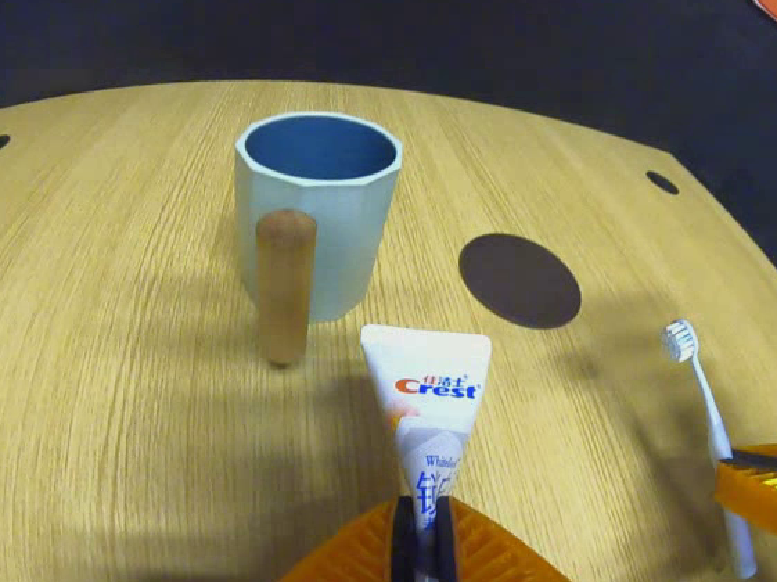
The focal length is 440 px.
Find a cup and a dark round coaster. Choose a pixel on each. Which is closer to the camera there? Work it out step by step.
Cup: pixel (319, 160), depth ≈ 23.9 cm
Dark round coaster: pixel (521, 280), depth ≈ 34.2 cm
Compare the depths: 23.9 < 34.2
Closer to the camera: cup
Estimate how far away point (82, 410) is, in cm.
19.0
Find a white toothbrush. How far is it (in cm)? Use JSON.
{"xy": [743, 543], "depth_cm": 20.5}
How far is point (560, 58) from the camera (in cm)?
49.1
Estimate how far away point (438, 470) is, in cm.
14.3
